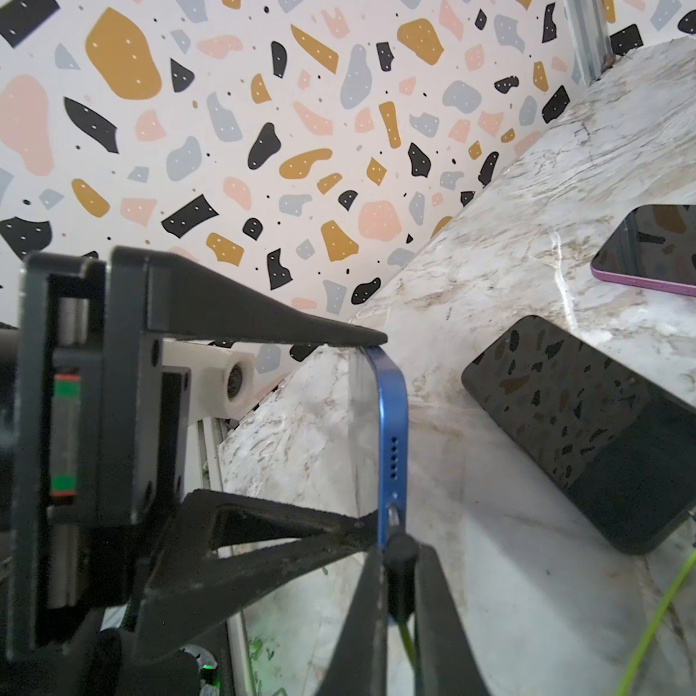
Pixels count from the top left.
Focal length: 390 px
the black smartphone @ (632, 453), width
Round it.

Close to 7 cm.

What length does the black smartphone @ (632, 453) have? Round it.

It comes to about 14 cm.

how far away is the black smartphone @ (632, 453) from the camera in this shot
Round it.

It's about 19 cm away.

